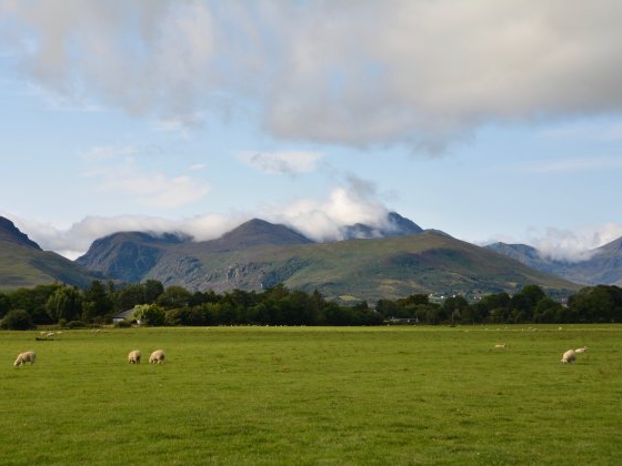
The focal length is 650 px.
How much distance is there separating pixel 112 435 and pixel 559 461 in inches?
528

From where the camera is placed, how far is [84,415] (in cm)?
2414

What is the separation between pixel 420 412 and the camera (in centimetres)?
2471

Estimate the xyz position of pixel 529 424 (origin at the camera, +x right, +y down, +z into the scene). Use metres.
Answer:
(7.54, 6.63, 22.49)

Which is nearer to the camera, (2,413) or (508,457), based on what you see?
(508,457)

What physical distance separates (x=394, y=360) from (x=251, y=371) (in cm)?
1272

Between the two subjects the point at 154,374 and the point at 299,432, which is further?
the point at 154,374

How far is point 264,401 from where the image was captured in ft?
90.0

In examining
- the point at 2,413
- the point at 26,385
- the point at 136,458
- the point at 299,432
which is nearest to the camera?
the point at 136,458

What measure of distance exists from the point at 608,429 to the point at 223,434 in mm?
12746

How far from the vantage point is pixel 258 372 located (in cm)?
3944

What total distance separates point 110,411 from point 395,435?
1131cm

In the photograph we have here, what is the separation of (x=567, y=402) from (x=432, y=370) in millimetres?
13469

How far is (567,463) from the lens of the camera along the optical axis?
57.4 ft

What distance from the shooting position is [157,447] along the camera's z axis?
19.1 m

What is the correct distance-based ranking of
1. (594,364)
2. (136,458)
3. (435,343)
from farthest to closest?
(435,343), (594,364), (136,458)

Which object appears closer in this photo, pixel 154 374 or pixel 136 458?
pixel 136 458

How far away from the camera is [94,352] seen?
195 feet

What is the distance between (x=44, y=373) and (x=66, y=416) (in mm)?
17446

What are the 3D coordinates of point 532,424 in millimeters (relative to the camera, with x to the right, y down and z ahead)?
(7670, 6637, 22517)

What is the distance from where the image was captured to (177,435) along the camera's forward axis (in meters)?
20.7

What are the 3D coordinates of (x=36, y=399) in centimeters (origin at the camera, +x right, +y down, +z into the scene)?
(-1192, 726, 2825)

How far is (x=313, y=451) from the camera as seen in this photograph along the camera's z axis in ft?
61.4
